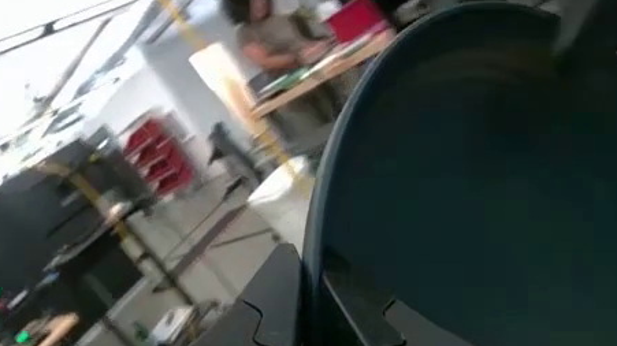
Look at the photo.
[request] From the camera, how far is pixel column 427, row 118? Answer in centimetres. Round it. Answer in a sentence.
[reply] The camera is separated from pixel column 427, row 118 by 14 centimetres.
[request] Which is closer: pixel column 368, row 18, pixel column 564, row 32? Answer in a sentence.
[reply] Between pixel column 564, row 32 and pixel column 368, row 18, the nearer to the camera turns out to be pixel column 564, row 32.
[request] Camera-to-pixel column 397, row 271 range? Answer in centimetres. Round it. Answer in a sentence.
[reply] Pixel column 397, row 271 lies at roughly 13 centimetres from the camera.
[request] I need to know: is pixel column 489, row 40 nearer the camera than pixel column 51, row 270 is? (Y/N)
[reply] Y
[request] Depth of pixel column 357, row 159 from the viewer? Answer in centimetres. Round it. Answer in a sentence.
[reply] The camera sees pixel column 357, row 159 at a depth of 13 centimetres.
